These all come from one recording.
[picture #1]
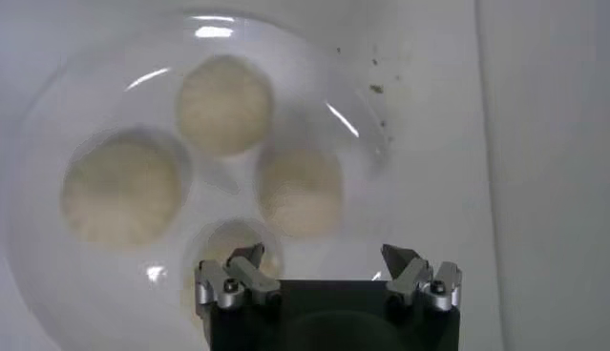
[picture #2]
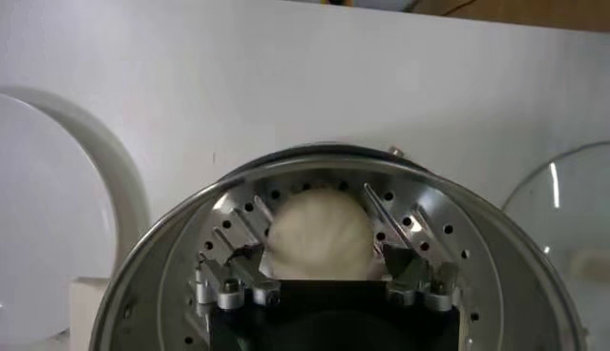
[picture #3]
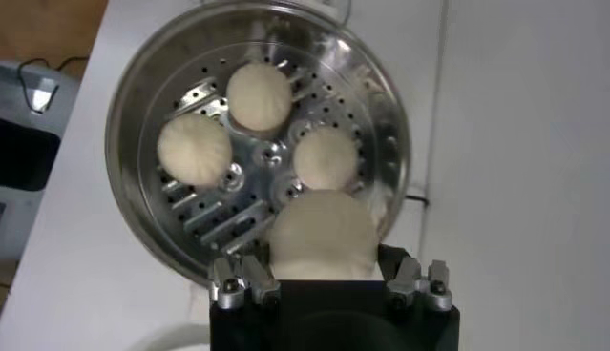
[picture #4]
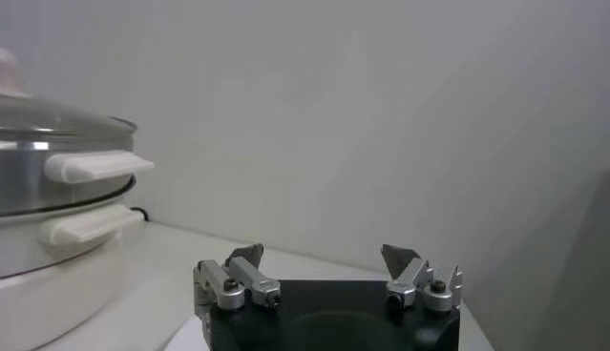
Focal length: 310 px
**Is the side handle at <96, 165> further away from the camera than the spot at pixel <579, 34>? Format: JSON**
{"value": false}

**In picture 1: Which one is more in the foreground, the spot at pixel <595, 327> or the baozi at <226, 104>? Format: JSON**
{"value": "baozi at <226, 104>"}

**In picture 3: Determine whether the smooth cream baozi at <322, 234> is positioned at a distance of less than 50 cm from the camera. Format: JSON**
{"value": true}

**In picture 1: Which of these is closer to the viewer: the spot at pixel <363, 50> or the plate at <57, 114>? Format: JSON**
{"value": "plate at <57, 114>"}

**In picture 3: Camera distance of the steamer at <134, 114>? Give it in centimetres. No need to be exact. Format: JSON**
{"value_cm": 32}

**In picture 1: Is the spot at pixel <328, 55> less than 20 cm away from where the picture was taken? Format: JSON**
{"value": false}

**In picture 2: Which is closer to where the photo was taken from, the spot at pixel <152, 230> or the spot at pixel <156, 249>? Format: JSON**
{"value": "spot at pixel <152, 230>"}

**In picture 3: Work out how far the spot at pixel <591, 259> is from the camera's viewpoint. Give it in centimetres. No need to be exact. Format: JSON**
{"value_cm": 29}

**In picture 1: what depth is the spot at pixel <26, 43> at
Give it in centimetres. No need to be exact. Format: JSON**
{"value_cm": 25}

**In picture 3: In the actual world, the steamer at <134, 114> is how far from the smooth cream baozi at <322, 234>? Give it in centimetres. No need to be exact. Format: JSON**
{"value_cm": 23}

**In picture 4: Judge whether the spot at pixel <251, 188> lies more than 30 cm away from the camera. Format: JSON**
{"value": true}

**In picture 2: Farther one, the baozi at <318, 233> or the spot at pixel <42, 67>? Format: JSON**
{"value": "spot at pixel <42, 67>"}

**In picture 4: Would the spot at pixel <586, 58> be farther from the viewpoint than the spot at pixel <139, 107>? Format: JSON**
{"value": false}

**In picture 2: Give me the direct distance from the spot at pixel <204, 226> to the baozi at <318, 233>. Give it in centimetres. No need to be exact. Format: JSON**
{"value_cm": 9}

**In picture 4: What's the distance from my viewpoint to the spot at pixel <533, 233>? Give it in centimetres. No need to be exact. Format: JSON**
{"value_cm": 53}

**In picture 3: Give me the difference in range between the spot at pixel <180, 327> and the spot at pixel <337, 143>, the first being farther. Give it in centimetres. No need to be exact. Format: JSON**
{"value_cm": 11}

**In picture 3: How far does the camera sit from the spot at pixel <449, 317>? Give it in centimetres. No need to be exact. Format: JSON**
{"value_cm": 14}

